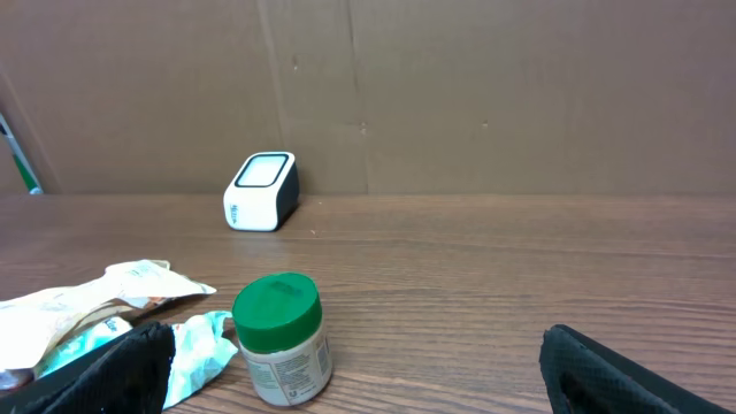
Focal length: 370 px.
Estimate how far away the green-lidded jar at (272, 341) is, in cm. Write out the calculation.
Physical span ~ 6.2 cm
Edges: (240, 348), (325, 331)
Span in the image = sqrt((325 - 240)**2 + (348 - 331)**2) = 87 px
Depth = focal length * physical span / span in the image = 370 * 6.2 / 87 = 26.4 cm
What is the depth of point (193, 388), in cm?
30.6
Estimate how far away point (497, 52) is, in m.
0.520
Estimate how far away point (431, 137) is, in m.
0.595
